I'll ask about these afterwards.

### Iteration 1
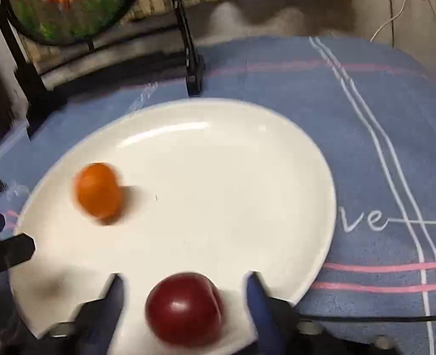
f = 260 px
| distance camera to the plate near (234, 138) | 24 centimetres |
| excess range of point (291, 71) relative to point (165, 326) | 26 centimetres |
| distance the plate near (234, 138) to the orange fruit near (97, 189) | 13 centimetres |
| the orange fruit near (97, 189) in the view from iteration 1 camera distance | 18 centimetres |

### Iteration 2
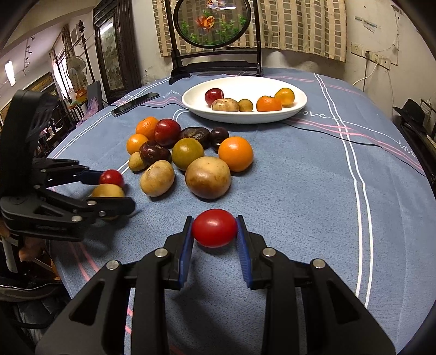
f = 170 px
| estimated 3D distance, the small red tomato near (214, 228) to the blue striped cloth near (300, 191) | 10 centimetres |
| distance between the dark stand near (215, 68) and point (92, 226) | 64 centimetres |
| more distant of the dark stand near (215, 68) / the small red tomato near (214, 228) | the dark stand |

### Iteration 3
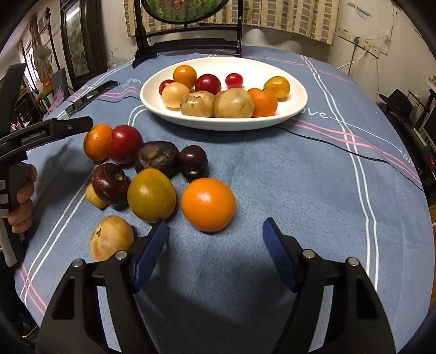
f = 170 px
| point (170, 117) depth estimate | 16 centimetres |

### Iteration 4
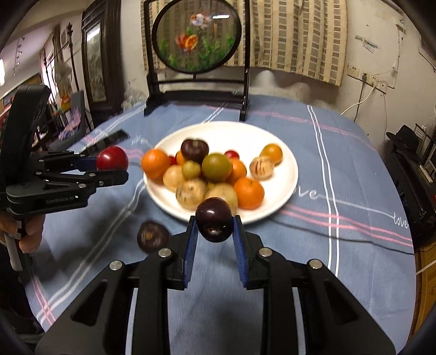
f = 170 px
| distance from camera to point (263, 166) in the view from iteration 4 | 25 centimetres |
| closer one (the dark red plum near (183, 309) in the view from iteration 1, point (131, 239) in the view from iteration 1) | the dark red plum near (183, 309) in the view from iteration 1 |

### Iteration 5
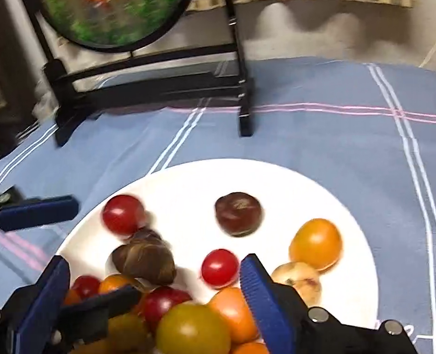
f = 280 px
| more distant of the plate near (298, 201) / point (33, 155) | point (33, 155) |
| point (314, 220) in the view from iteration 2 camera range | 13 centimetres |
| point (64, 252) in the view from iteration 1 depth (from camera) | 18 centimetres |
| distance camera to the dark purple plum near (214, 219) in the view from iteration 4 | 11 centimetres |
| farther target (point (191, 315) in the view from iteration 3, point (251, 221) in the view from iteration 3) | point (251, 221) in the view from iteration 3 |
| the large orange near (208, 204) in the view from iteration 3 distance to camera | 11 centimetres |
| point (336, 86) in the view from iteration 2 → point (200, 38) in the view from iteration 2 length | 52 centimetres |
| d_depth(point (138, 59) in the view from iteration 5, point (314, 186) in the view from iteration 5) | 18 centimetres |
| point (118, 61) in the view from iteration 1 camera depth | 42 centimetres |
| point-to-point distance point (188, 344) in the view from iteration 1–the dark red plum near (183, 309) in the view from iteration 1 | 2 centimetres |
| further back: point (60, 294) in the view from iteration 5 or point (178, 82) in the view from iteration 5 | point (178, 82) in the view from iteration 5 |
